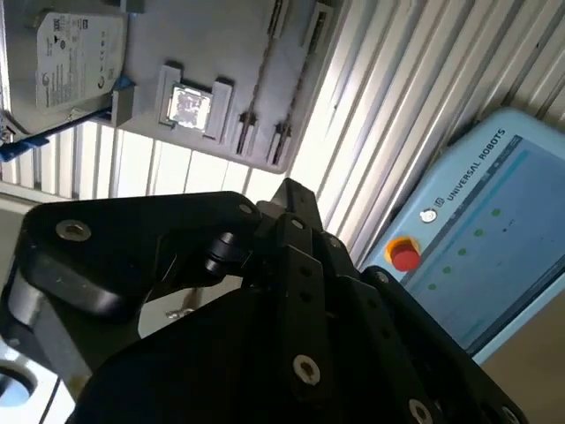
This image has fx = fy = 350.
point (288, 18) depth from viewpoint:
11.6 in
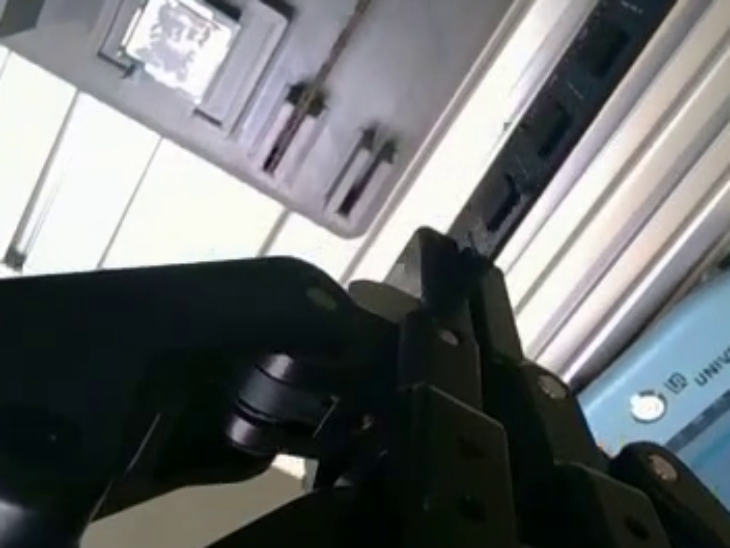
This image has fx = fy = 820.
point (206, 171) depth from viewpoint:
14.8 in
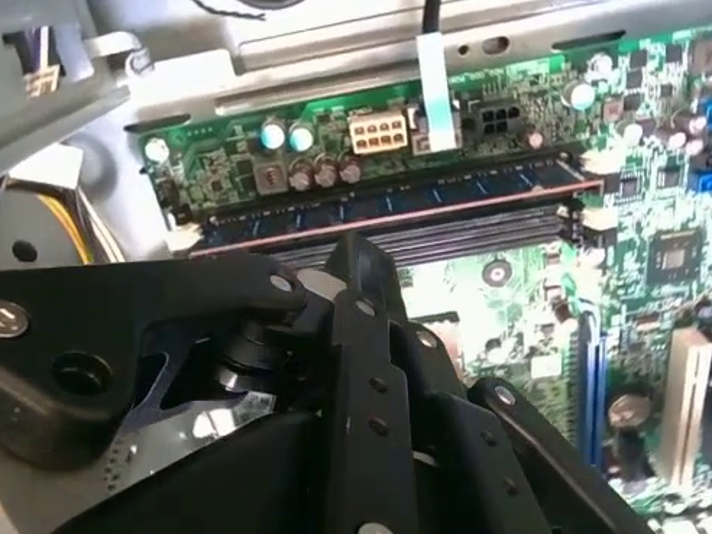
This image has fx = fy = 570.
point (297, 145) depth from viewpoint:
7.7 in
